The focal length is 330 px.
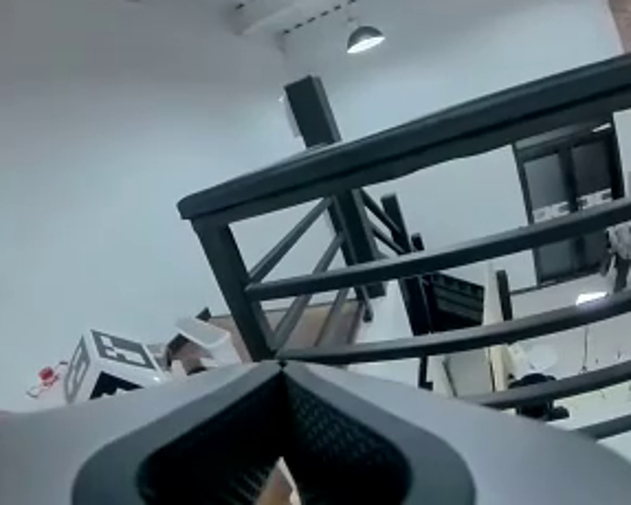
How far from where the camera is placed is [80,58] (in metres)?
1.600

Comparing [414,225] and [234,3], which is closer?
[234,3]

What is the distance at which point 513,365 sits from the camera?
4102 millimetres

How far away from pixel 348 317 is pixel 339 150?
114.6cm

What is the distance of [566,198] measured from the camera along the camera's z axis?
5347 mm

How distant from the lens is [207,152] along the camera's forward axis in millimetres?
2796

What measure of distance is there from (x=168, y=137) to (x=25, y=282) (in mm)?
1511

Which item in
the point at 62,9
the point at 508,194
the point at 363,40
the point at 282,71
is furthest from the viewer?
the point at 508,194

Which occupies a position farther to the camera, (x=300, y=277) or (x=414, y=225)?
(x=414, y=225)

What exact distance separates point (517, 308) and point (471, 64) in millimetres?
4245

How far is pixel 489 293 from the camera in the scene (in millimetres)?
3811

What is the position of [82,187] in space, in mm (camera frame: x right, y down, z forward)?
(-1365, -346, 1657)

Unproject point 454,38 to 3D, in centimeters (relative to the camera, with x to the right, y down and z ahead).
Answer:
(228.2, -331.8, 443.6)

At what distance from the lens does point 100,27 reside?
1.714 metres

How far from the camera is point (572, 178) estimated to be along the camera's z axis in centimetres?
517.4

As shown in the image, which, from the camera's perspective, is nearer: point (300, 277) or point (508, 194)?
point (300, 277)

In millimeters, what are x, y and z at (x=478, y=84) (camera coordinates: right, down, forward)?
(2674, -2611, 4659)

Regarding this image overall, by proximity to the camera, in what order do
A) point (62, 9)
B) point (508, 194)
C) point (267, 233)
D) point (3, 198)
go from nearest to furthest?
point (3, 198) < point (62, 9) < point (267, 233) < point (508, 194)

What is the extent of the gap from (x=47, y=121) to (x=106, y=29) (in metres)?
0.932

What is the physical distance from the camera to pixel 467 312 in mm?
5091

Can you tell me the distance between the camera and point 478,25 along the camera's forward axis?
4.249 m

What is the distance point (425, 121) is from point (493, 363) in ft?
12.524

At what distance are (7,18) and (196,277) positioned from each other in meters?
2.167
